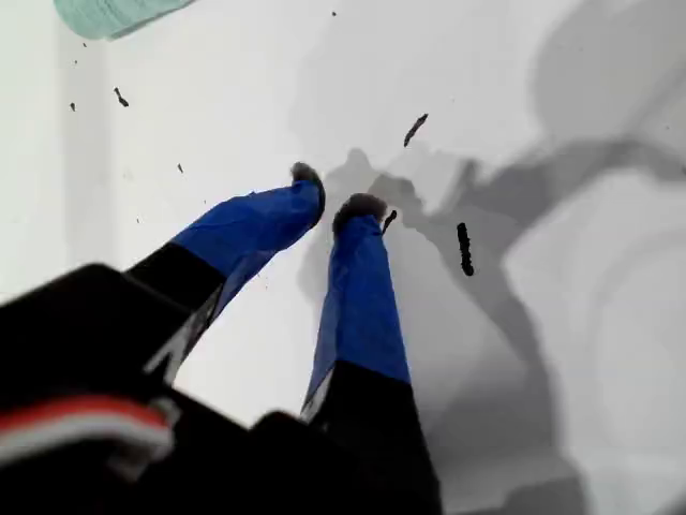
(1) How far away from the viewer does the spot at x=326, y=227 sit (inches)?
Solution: 7.7
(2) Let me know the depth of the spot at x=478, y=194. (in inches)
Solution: 6.6
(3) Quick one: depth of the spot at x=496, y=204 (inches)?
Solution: 6.5
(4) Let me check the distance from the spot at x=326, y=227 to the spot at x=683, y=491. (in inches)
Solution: 5.5
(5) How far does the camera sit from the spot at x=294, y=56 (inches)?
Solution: 7.5
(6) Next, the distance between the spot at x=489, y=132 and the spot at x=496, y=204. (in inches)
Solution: 0.9
